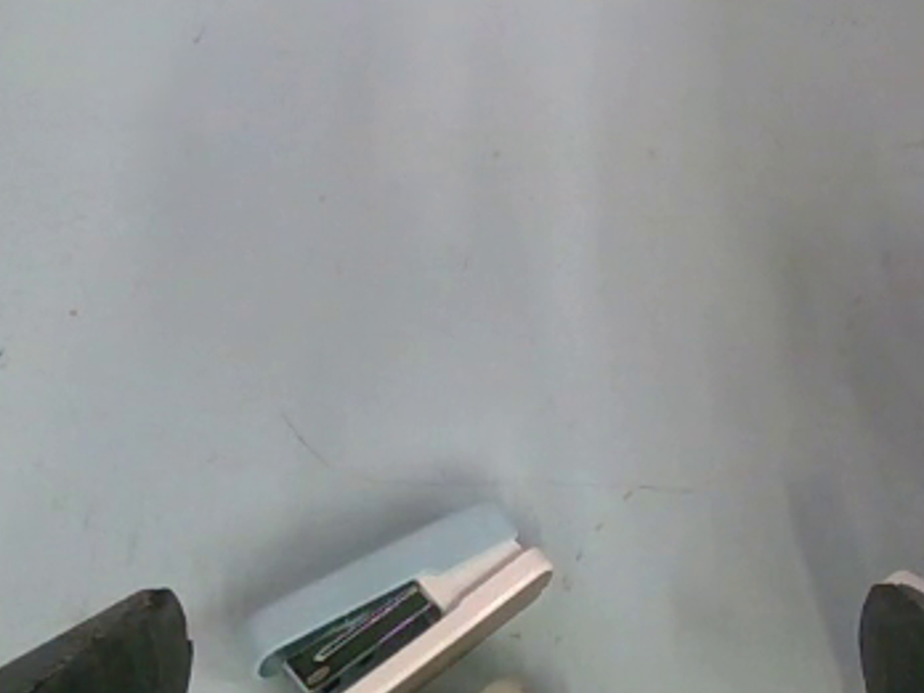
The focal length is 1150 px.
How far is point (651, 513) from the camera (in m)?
0.449
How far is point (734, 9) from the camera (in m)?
0.608
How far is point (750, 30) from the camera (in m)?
0.601
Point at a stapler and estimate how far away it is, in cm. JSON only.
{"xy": [412, 604], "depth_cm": 38.8}
